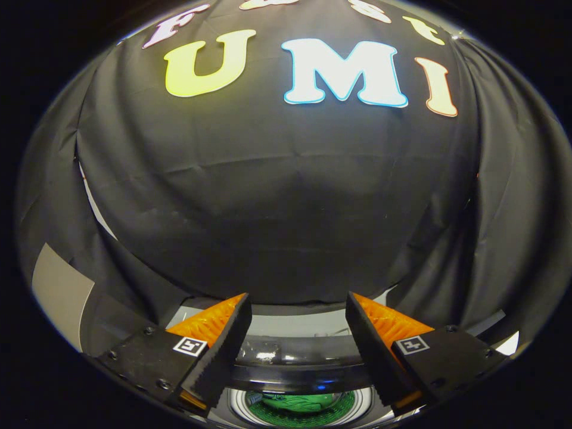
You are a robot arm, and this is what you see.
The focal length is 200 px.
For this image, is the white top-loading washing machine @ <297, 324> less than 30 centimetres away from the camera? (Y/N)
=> N
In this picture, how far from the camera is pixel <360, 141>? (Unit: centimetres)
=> 50.8
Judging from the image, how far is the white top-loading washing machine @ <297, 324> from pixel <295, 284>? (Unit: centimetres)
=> 23.3
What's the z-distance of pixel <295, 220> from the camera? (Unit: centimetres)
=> 66.3
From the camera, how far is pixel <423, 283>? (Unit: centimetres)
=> 74.5
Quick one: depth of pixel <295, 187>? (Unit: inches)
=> 23.7
